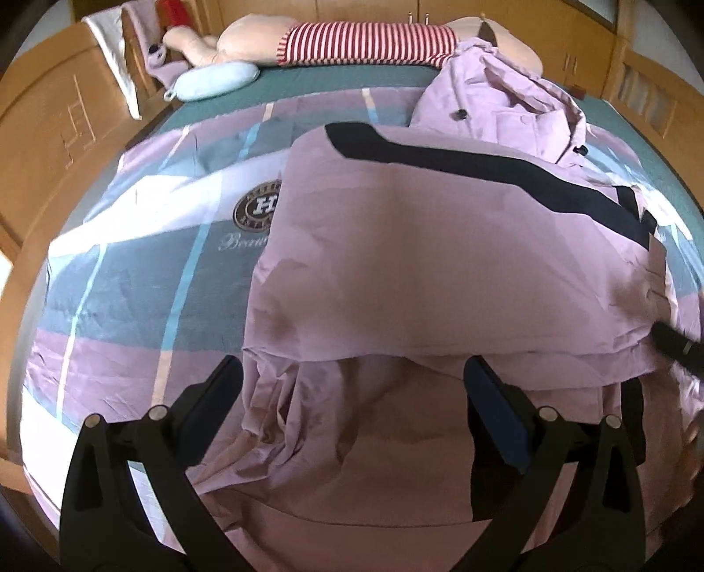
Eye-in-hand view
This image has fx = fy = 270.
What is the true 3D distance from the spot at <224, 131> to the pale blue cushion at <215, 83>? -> approx 30.8 centimetres
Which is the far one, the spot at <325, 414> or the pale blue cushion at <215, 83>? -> Looks like the pale blue cushion at <215, 83>.
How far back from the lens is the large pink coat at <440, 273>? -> It's roughly 11.6 centimetres from the lens.
